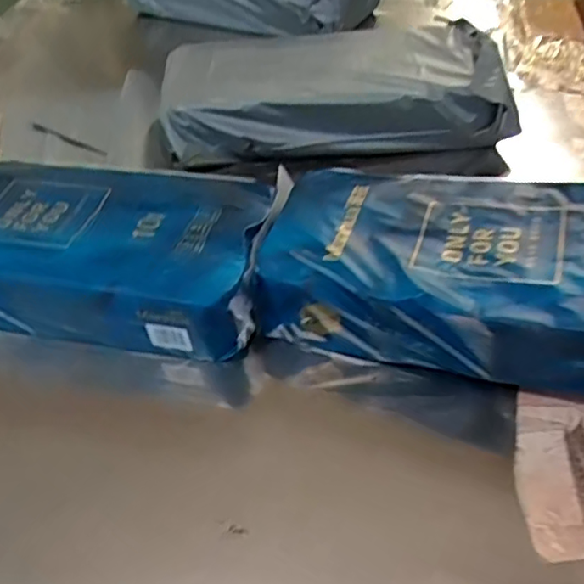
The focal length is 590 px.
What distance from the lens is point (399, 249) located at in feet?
2.14

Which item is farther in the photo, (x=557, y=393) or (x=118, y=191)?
(x=118, y=191)

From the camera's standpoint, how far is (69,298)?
668 millimetres

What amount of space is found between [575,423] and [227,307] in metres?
0.39

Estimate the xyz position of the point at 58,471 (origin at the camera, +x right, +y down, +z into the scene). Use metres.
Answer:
(-0.268, 0.207, 0.675)

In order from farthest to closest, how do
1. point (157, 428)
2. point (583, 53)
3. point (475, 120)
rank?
point (583, 53), point (475, 120), point (157, 428)

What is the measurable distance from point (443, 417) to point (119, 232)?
0.45m

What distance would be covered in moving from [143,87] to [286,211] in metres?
0.53

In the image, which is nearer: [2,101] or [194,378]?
[194,378]

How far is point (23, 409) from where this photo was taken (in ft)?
2.32

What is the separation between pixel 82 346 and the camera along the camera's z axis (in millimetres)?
741

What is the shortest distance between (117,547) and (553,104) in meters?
1.00

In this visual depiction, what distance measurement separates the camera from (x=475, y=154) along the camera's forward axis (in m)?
0.93

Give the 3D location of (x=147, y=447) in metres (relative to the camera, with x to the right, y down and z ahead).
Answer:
(-0.168, 0.181, 0.679)

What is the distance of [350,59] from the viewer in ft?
3.04

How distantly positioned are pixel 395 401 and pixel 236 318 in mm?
231

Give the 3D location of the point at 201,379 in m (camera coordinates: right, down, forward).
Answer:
(-0.112, 0.109, 0.728)

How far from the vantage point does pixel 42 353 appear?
779 millimetres

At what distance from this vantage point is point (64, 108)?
1.08 meters

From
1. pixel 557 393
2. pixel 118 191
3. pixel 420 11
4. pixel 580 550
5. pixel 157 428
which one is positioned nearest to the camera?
pixel 580 550

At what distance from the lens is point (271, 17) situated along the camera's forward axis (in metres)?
1.16

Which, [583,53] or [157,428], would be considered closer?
[157,428]
